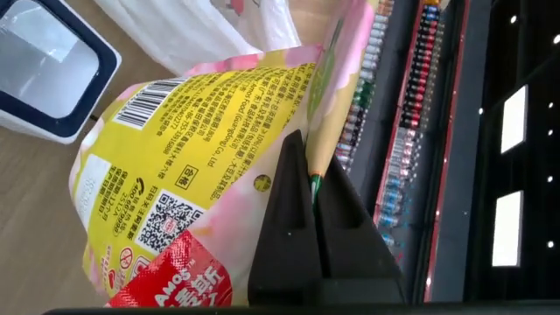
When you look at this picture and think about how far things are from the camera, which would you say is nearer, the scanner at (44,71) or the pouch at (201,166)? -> The pouch.
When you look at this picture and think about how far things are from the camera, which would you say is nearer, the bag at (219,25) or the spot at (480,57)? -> The bag at (219,25).
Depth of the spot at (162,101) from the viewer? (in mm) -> 137 millimeters.
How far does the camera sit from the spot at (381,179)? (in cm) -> 180.5 centimeters.
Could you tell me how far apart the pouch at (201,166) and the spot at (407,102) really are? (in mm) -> 2017 millimeters.
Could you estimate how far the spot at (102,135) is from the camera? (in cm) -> 14.1 centimeters.
